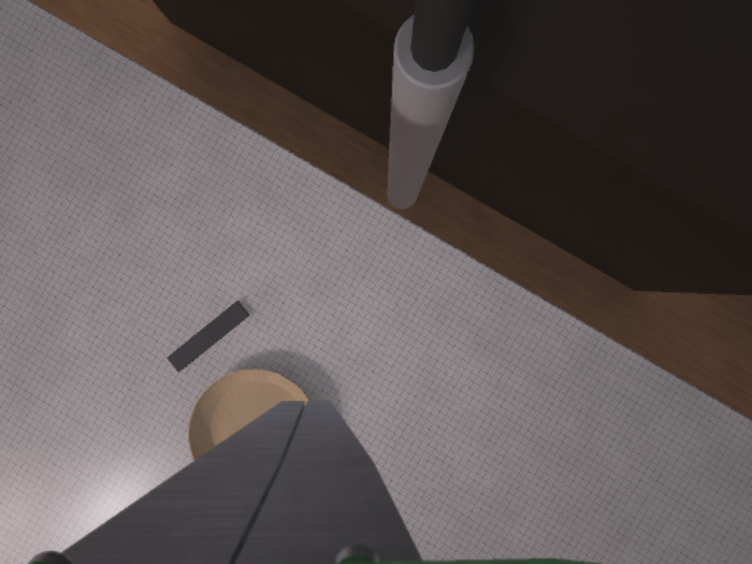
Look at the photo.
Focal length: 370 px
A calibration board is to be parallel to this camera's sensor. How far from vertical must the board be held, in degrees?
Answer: ~89°.
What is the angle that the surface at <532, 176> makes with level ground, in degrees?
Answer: ~90°.
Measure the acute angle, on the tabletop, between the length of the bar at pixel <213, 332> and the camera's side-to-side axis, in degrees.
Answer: ~39°.
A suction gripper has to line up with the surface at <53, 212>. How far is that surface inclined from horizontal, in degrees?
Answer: ~0°.
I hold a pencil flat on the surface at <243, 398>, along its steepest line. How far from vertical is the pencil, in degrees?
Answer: ~90°.
